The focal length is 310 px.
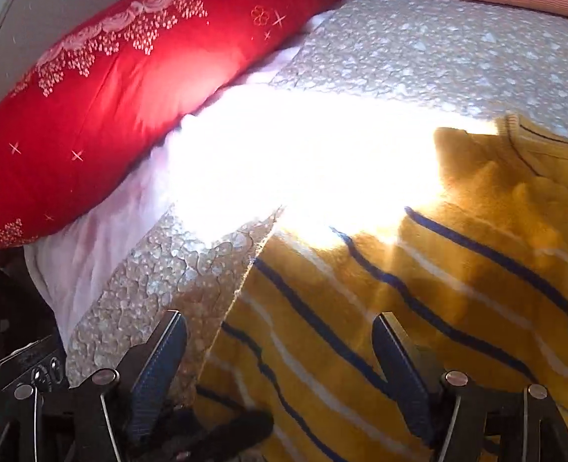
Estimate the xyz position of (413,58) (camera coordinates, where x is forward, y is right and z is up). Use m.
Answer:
(0.334, 0.172, 0.227)

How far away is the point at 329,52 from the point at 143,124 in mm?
284

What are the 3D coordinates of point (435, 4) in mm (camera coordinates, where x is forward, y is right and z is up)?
(400, 283, 418)

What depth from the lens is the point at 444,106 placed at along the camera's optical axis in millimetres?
281

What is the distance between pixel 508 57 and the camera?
28.3 centimetres

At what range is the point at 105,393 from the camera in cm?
6.4

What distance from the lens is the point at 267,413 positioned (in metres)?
0.171

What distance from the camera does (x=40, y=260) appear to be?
0.425m

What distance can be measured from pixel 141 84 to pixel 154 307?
269 millimetres

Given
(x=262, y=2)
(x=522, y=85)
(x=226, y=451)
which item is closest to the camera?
(x=226, y=451)

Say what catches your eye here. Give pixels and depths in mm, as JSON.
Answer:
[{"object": "long red pillow", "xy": [145, 79], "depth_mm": 324}]

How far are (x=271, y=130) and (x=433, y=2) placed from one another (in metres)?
0.430

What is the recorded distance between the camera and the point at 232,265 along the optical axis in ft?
0.902

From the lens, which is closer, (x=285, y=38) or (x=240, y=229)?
(x=240, y=229)

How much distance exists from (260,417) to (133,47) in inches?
16.02

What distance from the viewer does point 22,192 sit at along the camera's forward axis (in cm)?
31.5

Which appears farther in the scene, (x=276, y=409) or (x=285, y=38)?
(x=285, y=38)

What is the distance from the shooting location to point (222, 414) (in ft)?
0.595
